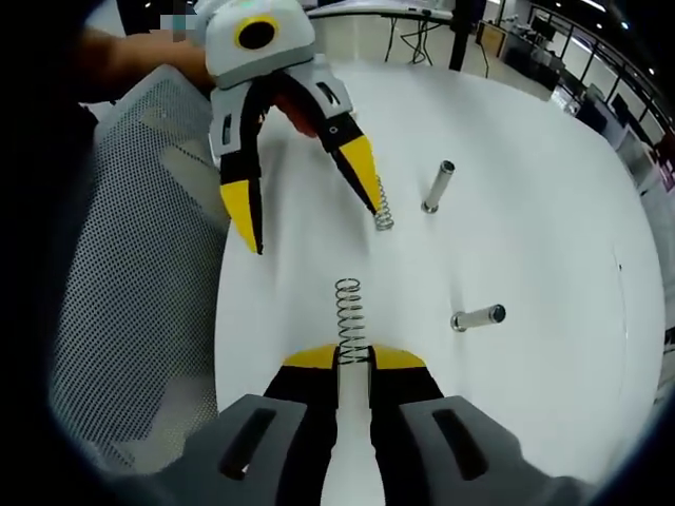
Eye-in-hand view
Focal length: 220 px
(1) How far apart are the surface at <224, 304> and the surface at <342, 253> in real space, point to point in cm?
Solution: 11.7cm or so.
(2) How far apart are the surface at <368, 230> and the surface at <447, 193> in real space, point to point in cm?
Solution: 9.5cm or so.
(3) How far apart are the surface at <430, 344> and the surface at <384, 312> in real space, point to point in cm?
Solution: 4.6cm or so.
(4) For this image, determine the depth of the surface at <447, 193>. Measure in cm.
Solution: Looks like 20.8cm.
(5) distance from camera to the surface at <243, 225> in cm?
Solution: Around 13.0cm.
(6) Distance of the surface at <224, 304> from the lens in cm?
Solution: Roughly 17.7cm from the viewpoint.
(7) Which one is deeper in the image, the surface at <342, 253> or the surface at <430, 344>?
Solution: The surface at <342, 253> is more distant.
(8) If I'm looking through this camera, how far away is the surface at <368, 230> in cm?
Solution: Looks like 19.5cm.
